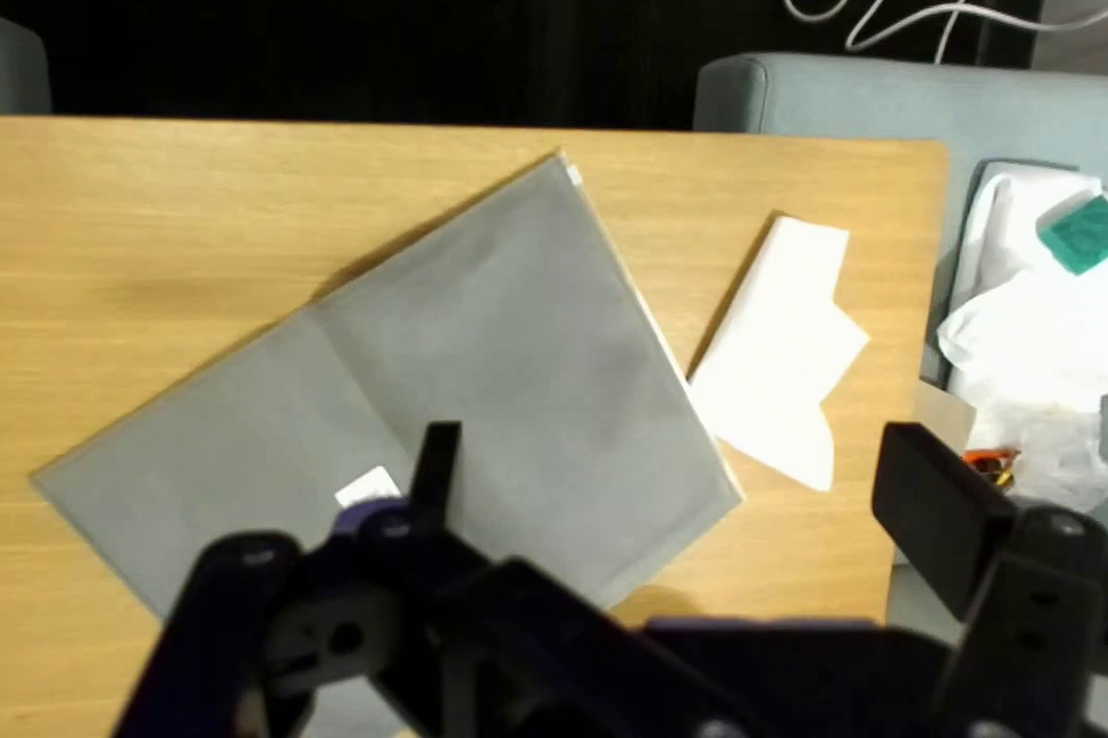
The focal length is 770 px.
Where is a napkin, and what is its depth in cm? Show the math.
Position in the image: (788, 342)
Endpoints: (754, 458), (813, 225)
Size in the image = √((813 − 754)² + (458 − 225)²) = 240 px
Physical size ≈ 15.5 cm
Depth = focal length × physical size / size in the image = 770 × 15.5 / 240 = 49.7 cm
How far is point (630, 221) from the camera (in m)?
0.46
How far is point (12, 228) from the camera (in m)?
0.39
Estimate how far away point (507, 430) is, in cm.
46.3
